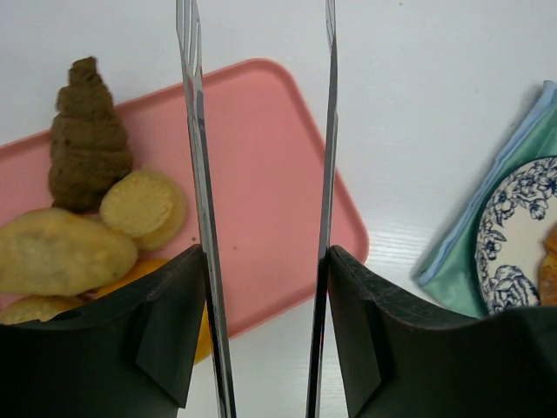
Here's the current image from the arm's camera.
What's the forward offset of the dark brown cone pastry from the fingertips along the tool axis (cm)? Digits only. 11.0
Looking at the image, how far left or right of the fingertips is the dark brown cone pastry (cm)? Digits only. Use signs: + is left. 12.7
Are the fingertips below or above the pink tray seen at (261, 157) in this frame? below
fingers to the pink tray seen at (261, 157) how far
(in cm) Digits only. 17.7
